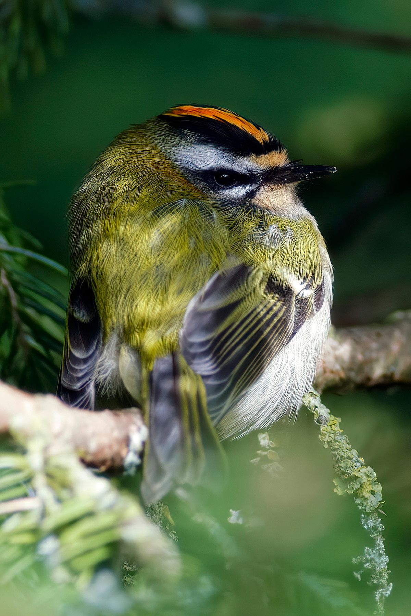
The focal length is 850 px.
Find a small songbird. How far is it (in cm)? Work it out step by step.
Position in the image: (194, 286)
Endpoints: (178, 484), (206, 108)
Size in pixels = √((206 − 178)² + (484 − 108)²) = 377 px
Actual size ≈ 7.2 cm
Distance = focal length × actual size ÷ size in pixels = 850 × 7.2 ÷ 377 = 16.2 cm
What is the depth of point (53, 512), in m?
0.106
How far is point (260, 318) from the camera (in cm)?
16.0
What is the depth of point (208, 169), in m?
0.180
